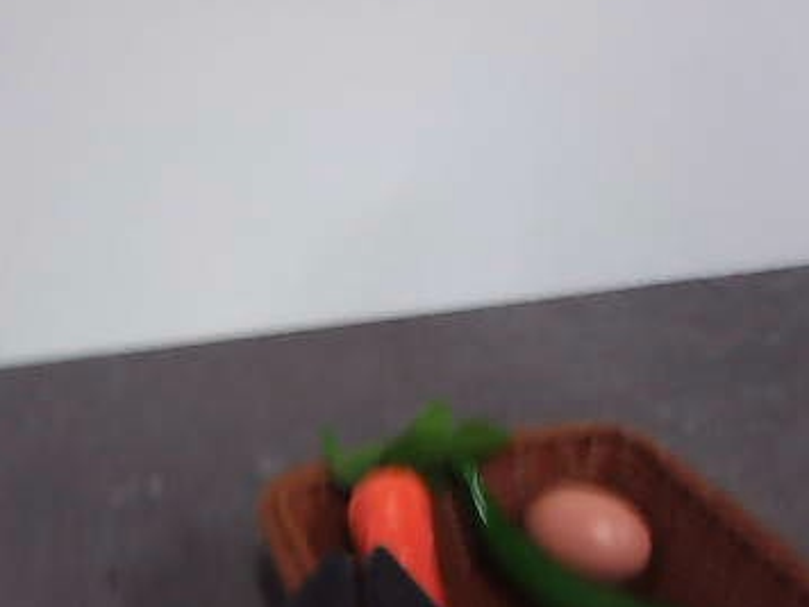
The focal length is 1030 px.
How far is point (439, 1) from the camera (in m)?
0.728
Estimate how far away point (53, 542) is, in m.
0.539
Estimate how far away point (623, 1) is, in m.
0.768
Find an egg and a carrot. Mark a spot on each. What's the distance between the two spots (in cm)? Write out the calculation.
Egg: at (587, 526), depth ~ 46.2 cm
Carrot: at (392, 514), depth ~ 44.0 cm
Gap across the image ~ 8.8 cm
Depth gap = 46.2 - 44.0 = 2.2 cm
Straight-line distance = sqrt(gap across the image**2 + depth gap**2) = sqrt(8.8**2 + 2.2**2) = 9.1 cm
